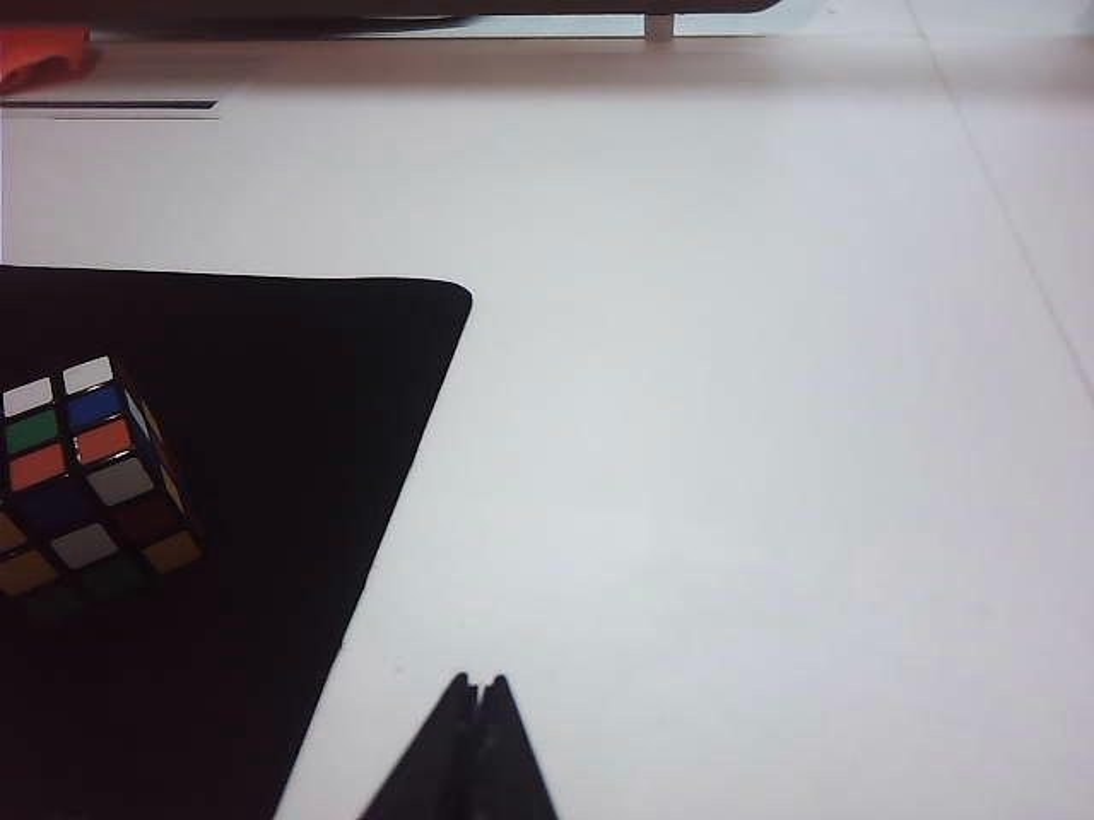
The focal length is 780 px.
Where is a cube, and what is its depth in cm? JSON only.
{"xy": [96, 521], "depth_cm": 24.5}
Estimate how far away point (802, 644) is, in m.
0.245
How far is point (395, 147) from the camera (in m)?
0.514
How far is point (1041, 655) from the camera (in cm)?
23.8
